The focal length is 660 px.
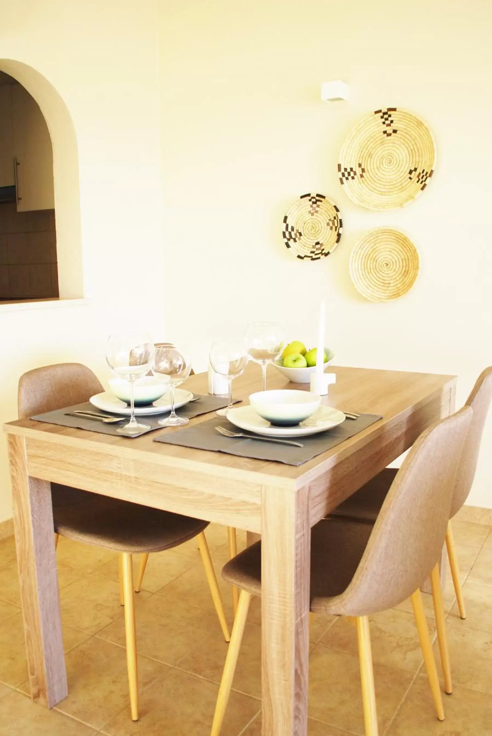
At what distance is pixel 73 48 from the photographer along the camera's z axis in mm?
2968

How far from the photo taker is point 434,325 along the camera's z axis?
291cm

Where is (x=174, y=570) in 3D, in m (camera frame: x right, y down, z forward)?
(-0.27, 0.77, 2.51)

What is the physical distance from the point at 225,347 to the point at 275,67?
2.07m

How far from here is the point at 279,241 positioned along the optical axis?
325 cm

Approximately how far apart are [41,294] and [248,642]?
10.6 ft

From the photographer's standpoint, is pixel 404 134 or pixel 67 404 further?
pixel 404 134

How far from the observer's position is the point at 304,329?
325 centimetres

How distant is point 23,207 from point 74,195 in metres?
1.20

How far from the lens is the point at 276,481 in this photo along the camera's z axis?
1218 millimetres

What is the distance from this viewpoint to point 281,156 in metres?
3.19

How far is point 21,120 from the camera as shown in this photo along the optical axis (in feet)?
13.2

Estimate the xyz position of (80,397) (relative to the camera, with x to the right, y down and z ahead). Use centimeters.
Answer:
(-54, 10, 213)

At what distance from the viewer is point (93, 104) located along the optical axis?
3.11 m

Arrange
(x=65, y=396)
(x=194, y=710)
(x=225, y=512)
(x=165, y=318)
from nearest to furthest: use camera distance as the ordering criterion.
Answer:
(x=225, y=512) < (x=194, y=710) < (x=65, y=396) < (x=165, y=318)

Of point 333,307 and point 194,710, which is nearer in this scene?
point 194,710

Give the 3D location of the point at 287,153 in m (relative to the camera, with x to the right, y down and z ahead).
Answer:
(0.20, -1.03, 3.17)

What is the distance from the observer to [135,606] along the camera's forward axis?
2.24m

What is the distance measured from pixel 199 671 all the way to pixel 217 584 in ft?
1.14

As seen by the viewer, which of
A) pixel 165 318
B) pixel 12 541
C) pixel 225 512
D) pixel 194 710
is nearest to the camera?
pixel 225 512

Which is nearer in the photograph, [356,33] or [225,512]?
[225,512]

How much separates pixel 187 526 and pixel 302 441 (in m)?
0.51

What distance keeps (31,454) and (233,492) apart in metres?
0.59
